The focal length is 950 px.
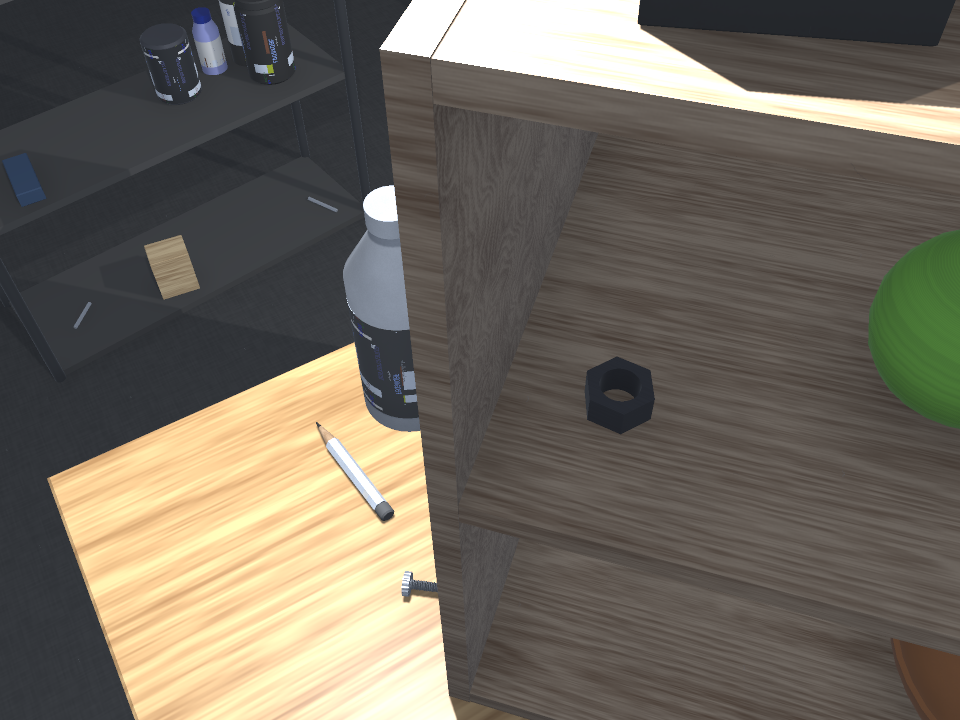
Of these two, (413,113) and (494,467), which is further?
(494,467)

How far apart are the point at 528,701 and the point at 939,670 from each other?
220 mm

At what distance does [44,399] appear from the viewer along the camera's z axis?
159.7 centimetres

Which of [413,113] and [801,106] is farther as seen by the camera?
[413,113]

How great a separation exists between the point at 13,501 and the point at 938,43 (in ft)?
5.03

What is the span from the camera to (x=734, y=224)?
1.497ft

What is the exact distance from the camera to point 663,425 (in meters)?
0.38

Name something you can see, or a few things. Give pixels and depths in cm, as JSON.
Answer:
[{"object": "nut", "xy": [623, 380], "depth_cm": 38.7}, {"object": "pencil", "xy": [357, 475], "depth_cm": 59.8}]

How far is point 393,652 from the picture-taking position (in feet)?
1.75

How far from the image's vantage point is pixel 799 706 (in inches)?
19.59

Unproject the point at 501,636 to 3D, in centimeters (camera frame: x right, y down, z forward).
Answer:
(1.2, 15.3, 52.5)

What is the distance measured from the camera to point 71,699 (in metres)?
1.27

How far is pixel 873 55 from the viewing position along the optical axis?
20.9cm

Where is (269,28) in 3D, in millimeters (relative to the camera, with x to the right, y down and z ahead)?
(-340, -535, 1525)

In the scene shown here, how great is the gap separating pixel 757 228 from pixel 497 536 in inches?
7.77

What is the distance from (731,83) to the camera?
0.667 feet

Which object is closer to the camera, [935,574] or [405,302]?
[935,574]

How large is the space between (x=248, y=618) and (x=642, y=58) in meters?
0.43
